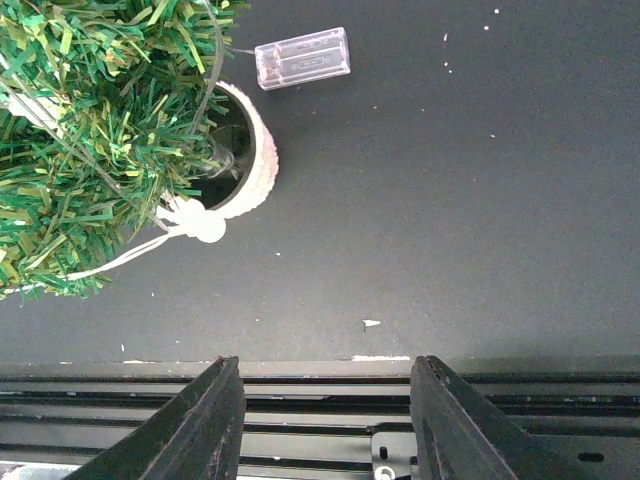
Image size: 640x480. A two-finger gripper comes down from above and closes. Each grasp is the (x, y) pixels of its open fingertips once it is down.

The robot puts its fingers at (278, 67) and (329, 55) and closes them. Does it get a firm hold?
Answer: No

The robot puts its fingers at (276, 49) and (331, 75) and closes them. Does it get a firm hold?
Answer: No

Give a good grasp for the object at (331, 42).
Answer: [[300, 30], [307, 94]]

